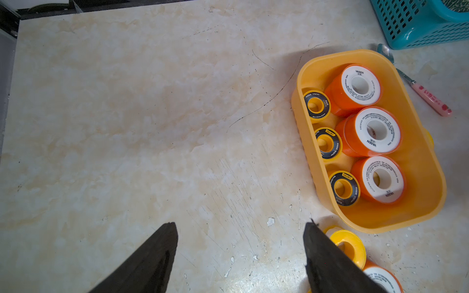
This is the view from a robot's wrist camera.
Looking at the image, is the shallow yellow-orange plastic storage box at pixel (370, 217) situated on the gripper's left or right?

right

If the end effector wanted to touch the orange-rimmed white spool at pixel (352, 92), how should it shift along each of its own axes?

right by 18.3 cm, then up by 3.7 cm, then forward by 20.0 cm

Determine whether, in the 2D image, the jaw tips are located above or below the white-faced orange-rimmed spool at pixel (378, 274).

above

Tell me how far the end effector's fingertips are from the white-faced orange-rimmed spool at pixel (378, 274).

26.9 cm

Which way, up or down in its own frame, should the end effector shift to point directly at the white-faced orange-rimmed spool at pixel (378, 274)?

down

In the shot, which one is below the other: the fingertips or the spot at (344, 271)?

the spot at (344, 271)

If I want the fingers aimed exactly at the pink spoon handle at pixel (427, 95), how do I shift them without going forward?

right by 35.7 cm, then up by 2.3 cm

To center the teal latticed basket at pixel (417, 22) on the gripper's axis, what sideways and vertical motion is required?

right by 31.0 cm, then up by 13.2 cm

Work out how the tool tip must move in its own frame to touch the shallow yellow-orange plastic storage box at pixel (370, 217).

right by 19.8 cm, then down by 11.3 cm, then forward by 10.6 cm

